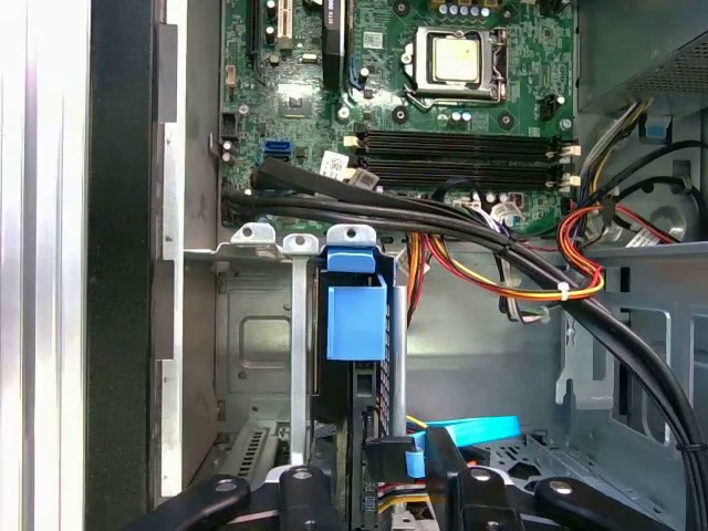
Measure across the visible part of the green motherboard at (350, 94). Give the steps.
Actual size ≈ 24.4 cm
Opposite edges: (222, 94), (571, 94)
Size in pixels = 571 - 222 = 349 px
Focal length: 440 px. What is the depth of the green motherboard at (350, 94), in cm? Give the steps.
Distance = focal length * actual size / size in pixels = 440 * 24.4 / 349 = 30.8 cm
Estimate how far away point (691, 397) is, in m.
0.208
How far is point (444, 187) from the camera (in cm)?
28.4
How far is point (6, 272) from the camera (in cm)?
29.2
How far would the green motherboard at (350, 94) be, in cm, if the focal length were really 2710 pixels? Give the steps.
Distance = focal length * actual size / size in pixels = 2710 * 24.4 / 349 = 189.5 cm
